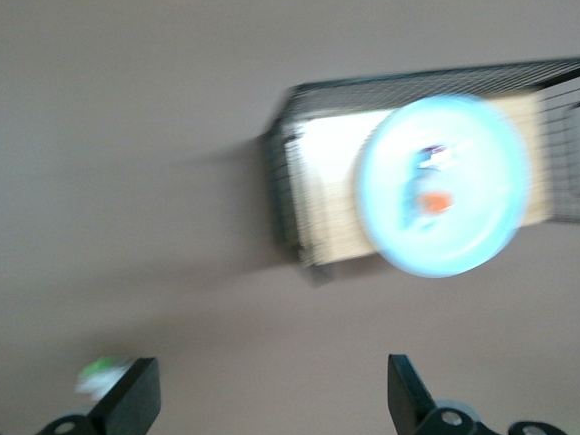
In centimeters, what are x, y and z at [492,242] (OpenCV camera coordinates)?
(22.0, 2.7, 41.4)

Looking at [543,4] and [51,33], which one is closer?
[51,33]

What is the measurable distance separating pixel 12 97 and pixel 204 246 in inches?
11.73

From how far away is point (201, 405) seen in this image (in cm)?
55.5

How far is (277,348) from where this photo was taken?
566mm

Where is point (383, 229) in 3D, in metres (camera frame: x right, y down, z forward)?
(0.095, 0.012, 0.391)

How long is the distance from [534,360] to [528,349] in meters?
0.02

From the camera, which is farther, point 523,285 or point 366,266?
point 523,285

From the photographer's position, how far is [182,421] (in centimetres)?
55.3

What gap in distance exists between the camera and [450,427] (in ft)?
0.32

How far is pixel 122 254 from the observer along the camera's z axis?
20.50 inches

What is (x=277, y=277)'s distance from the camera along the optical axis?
55.7cm

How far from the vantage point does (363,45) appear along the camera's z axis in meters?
0.55

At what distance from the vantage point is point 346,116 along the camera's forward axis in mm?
397

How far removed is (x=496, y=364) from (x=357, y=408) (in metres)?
0.24

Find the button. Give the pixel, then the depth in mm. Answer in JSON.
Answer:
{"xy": [437, 203], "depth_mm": 400}

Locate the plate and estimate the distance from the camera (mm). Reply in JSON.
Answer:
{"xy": [476, 224], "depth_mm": 412}

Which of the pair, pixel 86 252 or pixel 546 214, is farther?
pixel 86 252

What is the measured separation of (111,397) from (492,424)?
2.334ft
